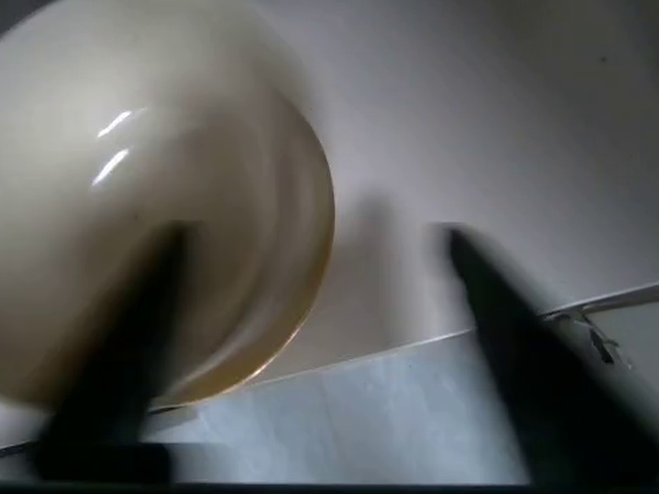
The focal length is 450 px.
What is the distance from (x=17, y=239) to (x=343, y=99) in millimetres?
148

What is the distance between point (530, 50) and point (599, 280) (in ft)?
0.323

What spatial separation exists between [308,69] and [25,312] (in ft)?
0.517

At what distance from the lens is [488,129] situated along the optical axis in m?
0.197

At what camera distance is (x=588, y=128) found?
0.189 meters

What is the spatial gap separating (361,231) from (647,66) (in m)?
0.127

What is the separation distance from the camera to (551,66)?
19.4 centimetres

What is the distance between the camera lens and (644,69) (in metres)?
0.187

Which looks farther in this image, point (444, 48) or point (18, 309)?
point (444, 48)

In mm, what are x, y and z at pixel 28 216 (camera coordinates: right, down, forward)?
(-110, -11, 154)

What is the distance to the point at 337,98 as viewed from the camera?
0.690ft

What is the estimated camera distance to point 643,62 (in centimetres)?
18.7

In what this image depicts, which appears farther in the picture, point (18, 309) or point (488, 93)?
point (488, 93)

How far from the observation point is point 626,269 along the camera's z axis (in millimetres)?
182

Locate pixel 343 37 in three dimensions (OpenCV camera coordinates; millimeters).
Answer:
(6, -98, 212)

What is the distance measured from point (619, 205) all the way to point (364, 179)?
0.327ft

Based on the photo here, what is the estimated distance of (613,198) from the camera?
0.608ft

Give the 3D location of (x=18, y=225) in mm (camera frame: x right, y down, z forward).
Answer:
(-113, -8, 152)

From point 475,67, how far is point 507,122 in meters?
0.028

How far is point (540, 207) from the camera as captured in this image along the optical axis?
0.624ft
